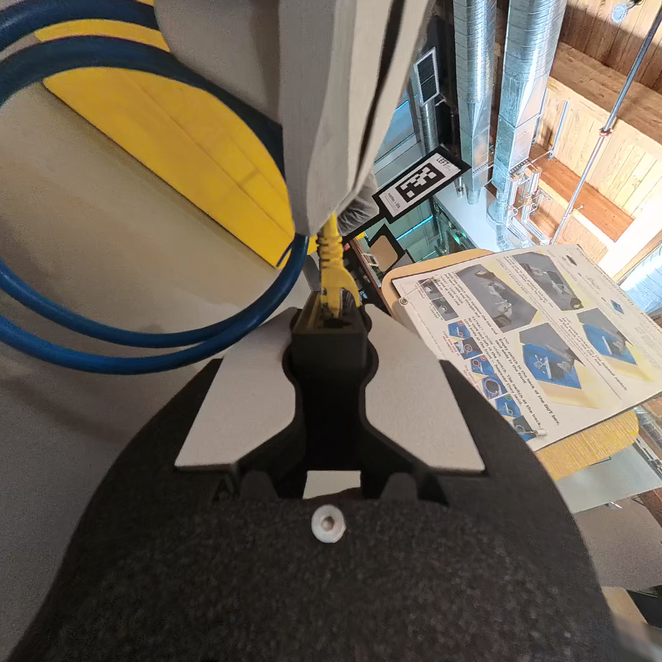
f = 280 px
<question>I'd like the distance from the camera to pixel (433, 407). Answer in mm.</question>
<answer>77 mm</answer>
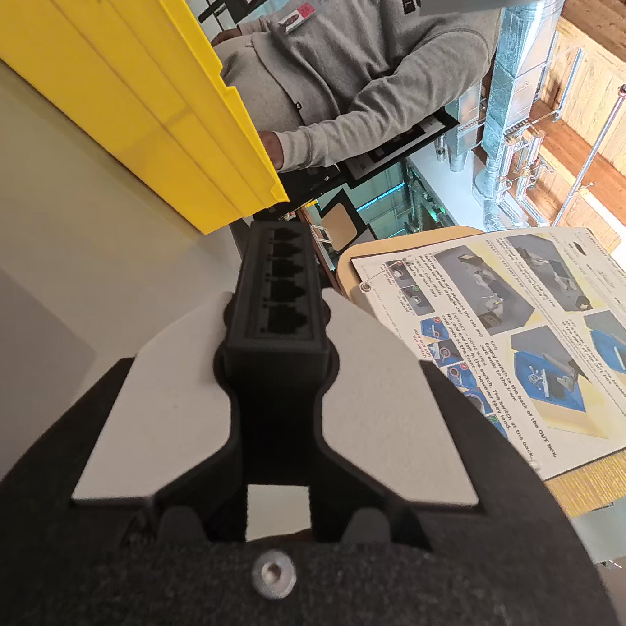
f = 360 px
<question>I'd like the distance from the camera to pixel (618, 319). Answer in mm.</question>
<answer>504 mm</answer>
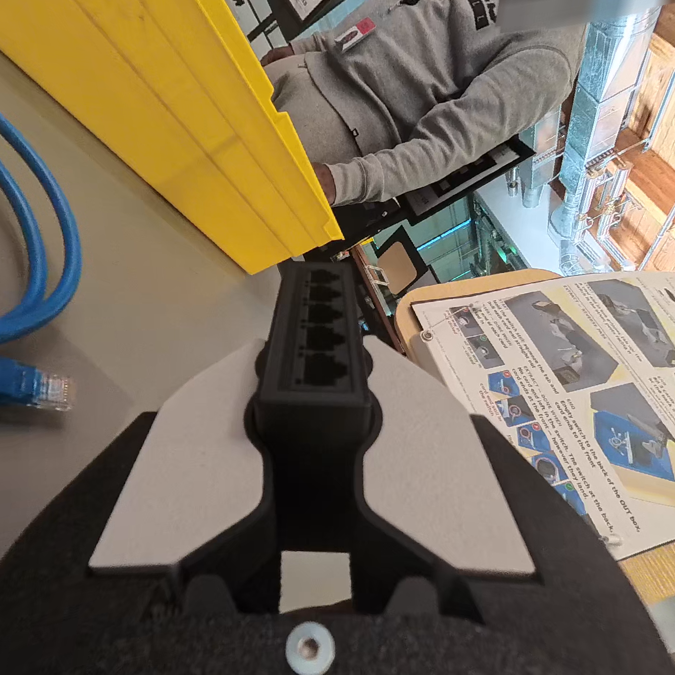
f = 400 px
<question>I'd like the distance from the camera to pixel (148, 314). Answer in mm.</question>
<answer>222 mm</answer>
